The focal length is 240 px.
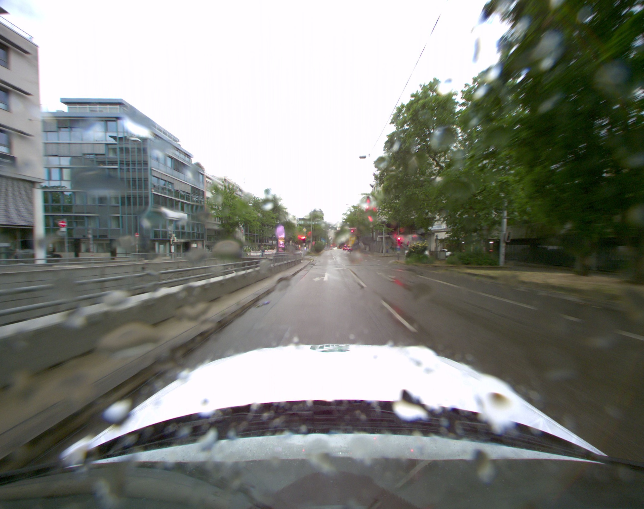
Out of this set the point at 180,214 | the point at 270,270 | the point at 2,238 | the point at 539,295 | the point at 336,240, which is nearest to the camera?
the point at 539,295

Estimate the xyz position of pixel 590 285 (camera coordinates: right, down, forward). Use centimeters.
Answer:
(890, 107, 811)

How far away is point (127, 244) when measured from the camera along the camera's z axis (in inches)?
1254

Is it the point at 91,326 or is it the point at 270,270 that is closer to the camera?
the point at 91,326

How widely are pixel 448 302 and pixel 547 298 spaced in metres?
3.49

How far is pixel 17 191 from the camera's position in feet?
59.1

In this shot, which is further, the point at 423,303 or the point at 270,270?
the point at 270,270

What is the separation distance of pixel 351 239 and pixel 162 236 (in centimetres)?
3893

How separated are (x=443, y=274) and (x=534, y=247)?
19.5 meters

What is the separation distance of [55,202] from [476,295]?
5474cm

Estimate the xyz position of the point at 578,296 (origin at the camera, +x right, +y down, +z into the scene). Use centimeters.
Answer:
(761, 131, 729)

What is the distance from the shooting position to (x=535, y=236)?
24.0 m

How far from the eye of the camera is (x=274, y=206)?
7926 cm

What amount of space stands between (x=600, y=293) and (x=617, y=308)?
1.12 m

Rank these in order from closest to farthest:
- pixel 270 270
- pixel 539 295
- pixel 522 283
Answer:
1. pixel 539 295
2. pixel 522 283
3. pixel 270 270

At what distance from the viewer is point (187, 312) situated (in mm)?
5394

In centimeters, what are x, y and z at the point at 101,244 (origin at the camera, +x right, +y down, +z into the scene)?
(-3160, -118, 3387)

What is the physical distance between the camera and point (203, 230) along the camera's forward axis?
45.8 m

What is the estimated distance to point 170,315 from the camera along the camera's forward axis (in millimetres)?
4960

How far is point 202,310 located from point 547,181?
13.9 meters

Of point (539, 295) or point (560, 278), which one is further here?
point (560, 278)

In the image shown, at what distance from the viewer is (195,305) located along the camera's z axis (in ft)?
19.2

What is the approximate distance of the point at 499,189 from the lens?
1676 cm
